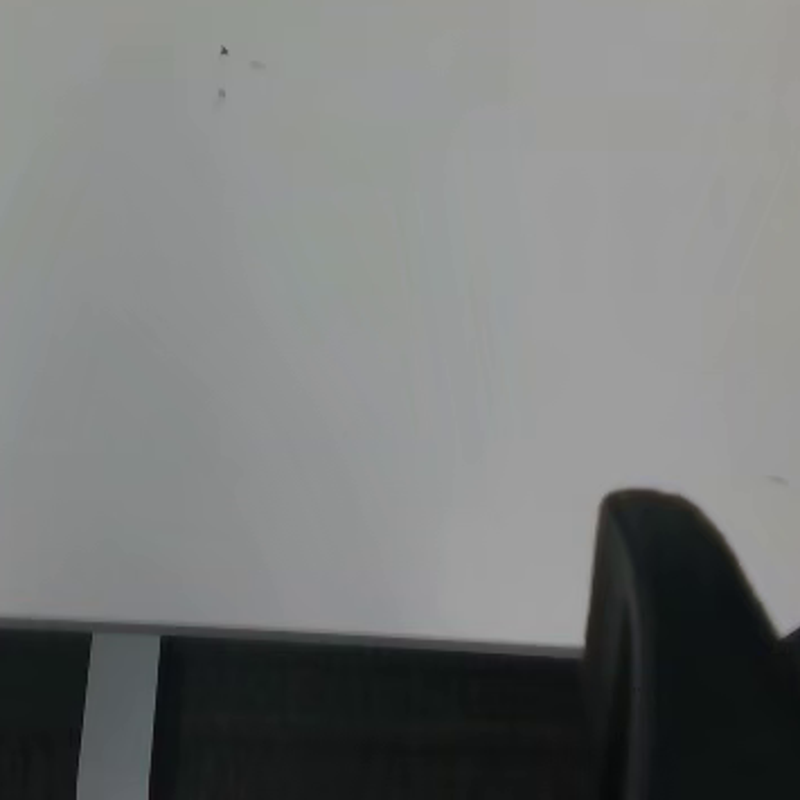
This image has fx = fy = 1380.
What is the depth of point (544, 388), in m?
0.50
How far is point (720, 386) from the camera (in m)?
0.50
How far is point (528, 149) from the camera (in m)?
0.55
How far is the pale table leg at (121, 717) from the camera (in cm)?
114.3
